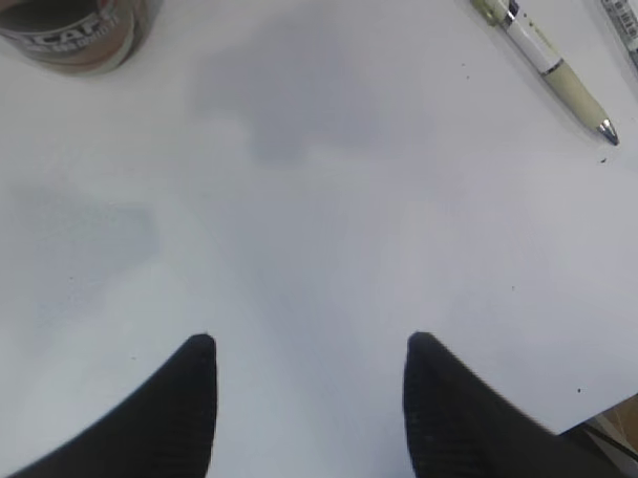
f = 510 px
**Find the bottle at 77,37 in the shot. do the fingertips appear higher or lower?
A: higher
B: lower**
B: lower

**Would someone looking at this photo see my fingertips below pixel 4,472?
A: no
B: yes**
A: no

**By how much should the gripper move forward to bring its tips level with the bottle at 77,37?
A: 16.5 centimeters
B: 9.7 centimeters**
B: 9.7 centimeters

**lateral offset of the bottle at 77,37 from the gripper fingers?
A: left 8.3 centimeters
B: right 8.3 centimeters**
A: left 8.3 centimeters

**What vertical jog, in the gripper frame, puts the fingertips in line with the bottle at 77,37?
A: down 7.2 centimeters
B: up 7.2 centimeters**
B: up 7.2 centimeters

